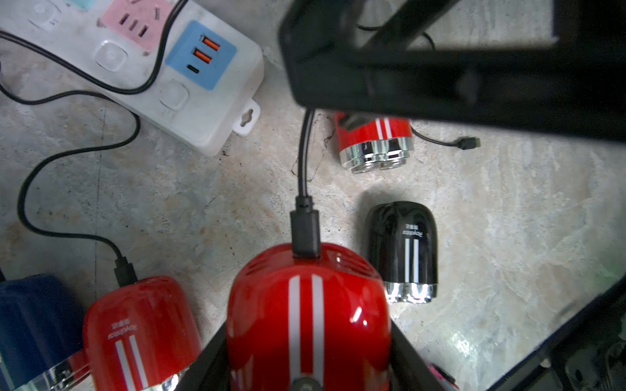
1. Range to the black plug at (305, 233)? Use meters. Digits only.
0.079
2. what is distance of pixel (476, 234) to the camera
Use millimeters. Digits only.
199
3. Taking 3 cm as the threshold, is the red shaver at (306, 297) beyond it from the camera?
Yes
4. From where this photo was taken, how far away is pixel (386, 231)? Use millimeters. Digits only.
159
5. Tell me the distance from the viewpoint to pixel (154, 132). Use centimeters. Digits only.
16.3
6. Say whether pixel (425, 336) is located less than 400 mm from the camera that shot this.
Yes
